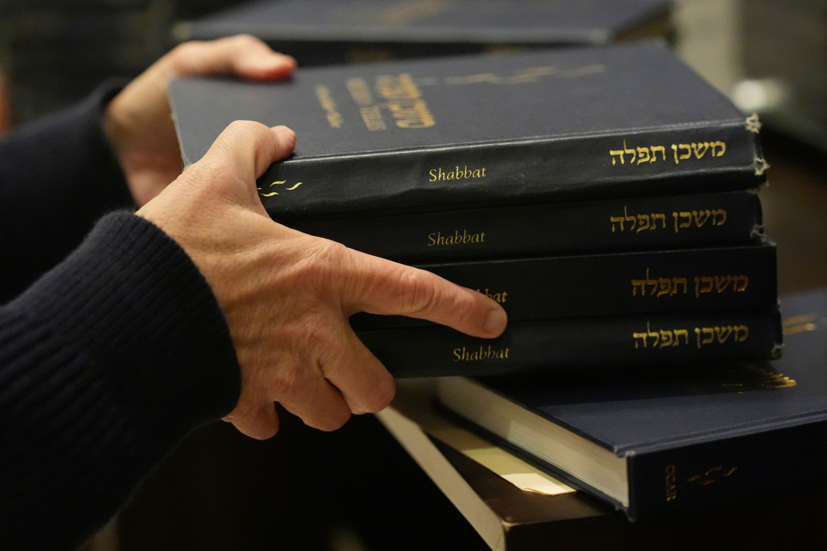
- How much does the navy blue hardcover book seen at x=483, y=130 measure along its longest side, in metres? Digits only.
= 0.240
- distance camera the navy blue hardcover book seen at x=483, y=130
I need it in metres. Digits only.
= 0.512
